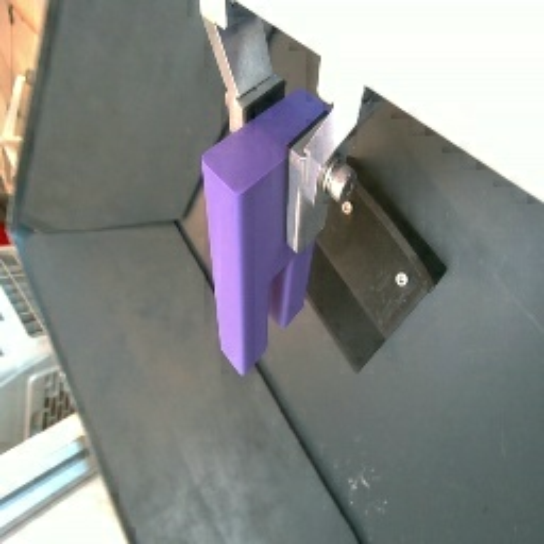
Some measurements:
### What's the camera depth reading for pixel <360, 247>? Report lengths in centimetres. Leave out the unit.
33.8

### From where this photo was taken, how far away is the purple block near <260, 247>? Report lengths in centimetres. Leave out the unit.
13.1

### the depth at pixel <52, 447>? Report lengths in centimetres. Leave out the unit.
44.3

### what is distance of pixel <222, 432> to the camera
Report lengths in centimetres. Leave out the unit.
40.5

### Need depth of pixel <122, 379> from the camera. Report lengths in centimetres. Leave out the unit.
42.4

